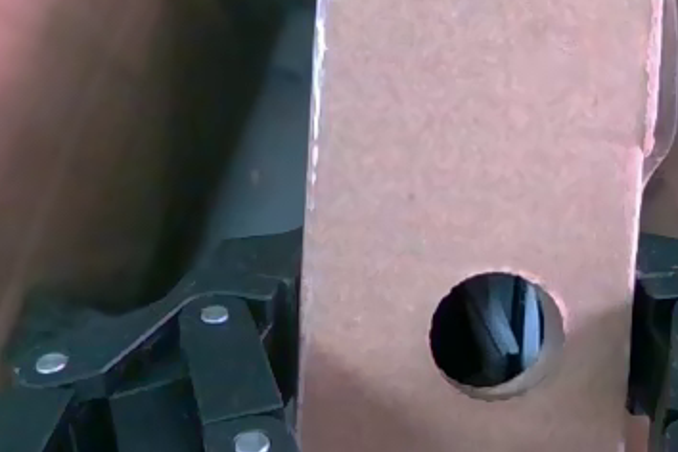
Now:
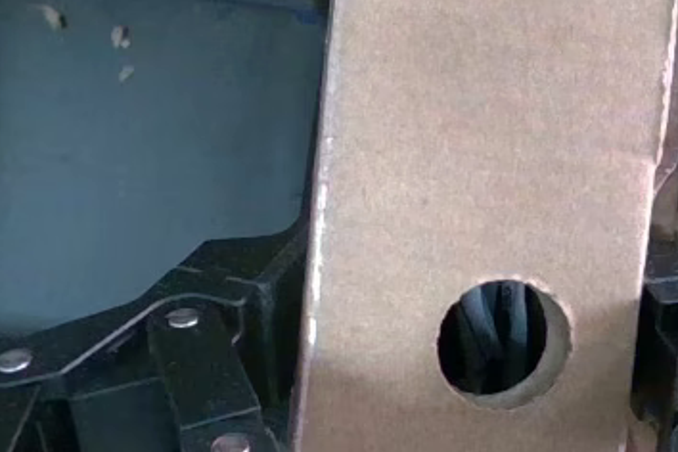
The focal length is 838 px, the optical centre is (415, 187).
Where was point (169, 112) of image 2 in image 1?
hidden
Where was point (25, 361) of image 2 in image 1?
on the gripper
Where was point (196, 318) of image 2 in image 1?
on the gripper
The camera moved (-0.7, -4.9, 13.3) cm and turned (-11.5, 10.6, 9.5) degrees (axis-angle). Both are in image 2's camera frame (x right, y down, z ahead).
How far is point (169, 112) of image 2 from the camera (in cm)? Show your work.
In image 1: hidden, so can't triangulate
Depth ≈ 37.9 cm
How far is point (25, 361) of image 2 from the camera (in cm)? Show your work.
In image 1: it moves with the camera, so can't triangulate
Depth ≈ 10.5 cm
